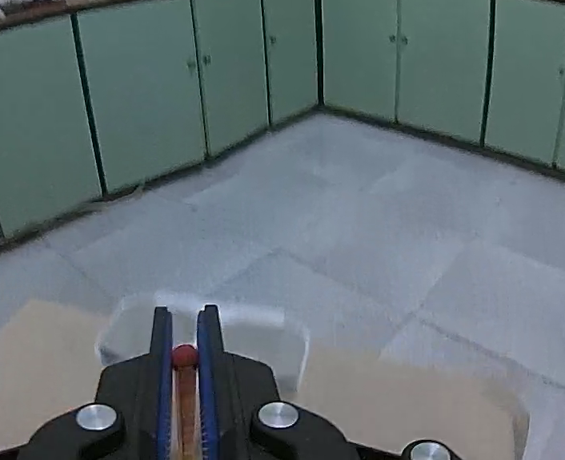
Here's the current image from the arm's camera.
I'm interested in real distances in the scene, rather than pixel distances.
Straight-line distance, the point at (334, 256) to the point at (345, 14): 1.37 meters.
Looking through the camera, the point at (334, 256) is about 1.51 meters away.
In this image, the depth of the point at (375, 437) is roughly 0.40 meters.
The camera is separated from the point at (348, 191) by 1.87 meters.
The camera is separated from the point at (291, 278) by 1.42 meters.
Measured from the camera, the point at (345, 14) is 2.27 meters away.
